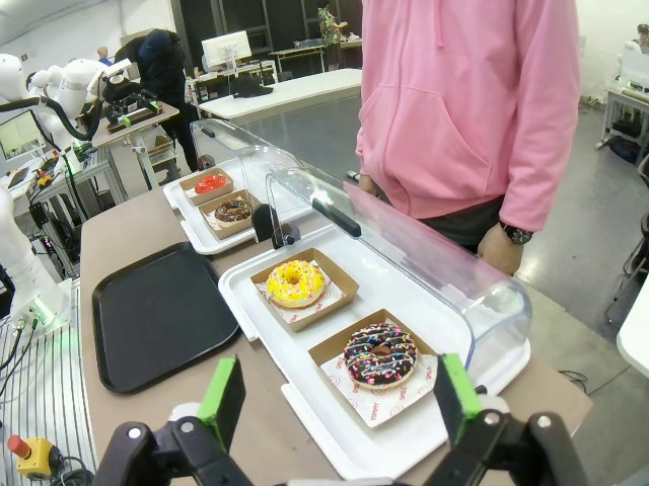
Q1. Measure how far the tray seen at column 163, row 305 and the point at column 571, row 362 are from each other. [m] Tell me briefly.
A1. 1.409 m

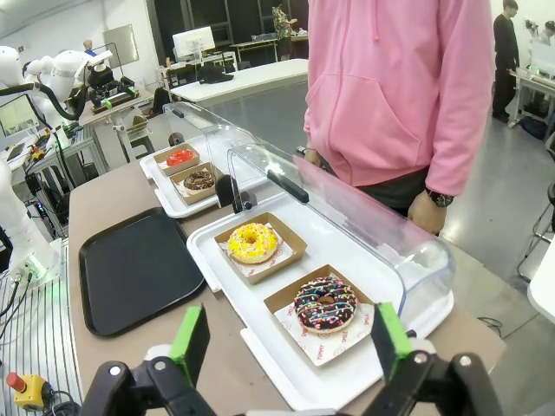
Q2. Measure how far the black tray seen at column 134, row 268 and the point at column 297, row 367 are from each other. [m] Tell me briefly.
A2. 0.438 m

